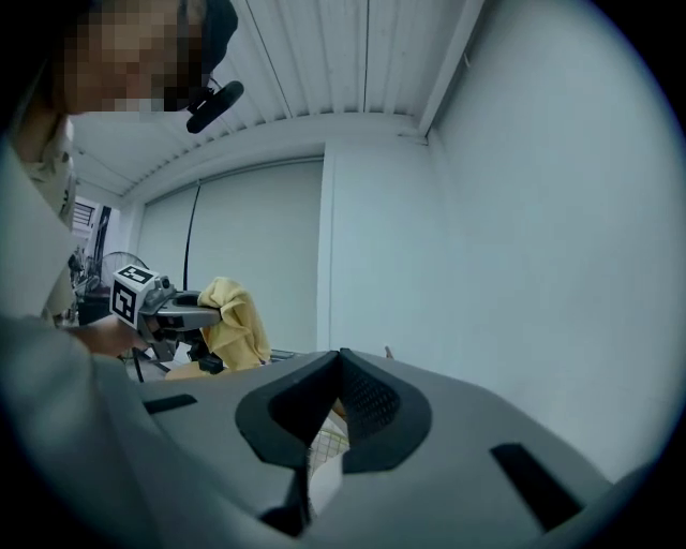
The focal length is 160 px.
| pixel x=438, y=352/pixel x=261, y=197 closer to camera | pixel x=438, y=352 |
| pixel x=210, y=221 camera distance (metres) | 1.62 |
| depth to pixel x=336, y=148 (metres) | 1.42 |
